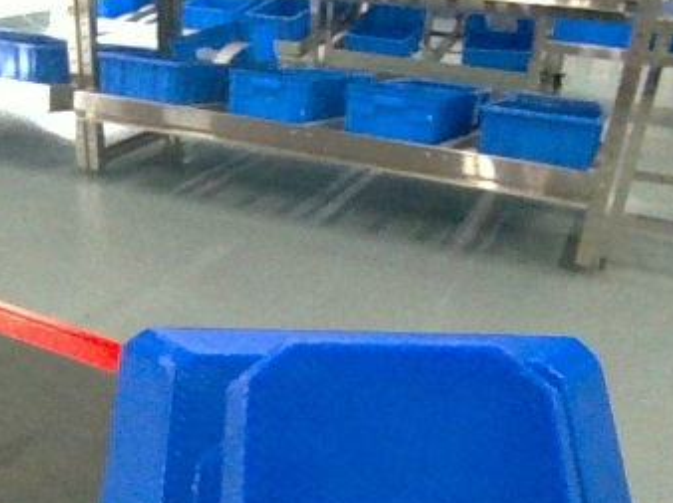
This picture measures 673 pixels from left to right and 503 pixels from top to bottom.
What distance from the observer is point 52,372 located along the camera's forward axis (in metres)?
0.511

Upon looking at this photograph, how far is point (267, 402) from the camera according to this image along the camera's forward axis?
0.214ft

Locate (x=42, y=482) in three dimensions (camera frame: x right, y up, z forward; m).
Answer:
(-0.158, -0.124, 0.411)

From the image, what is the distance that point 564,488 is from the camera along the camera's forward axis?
66mm

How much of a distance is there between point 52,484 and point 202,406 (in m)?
0.385

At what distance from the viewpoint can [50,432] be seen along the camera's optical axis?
451 millimetres

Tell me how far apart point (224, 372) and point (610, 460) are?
38 mm

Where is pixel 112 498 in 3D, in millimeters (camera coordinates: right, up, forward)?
(-19, -21, 65)

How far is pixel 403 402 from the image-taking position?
0.223ft

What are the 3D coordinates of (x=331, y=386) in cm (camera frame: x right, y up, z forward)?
(0.0, -1.2, 6.8)

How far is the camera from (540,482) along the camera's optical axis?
0.217 ft

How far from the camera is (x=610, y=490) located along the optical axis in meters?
0.071

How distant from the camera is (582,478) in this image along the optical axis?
68mm

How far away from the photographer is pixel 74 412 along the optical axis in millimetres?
472
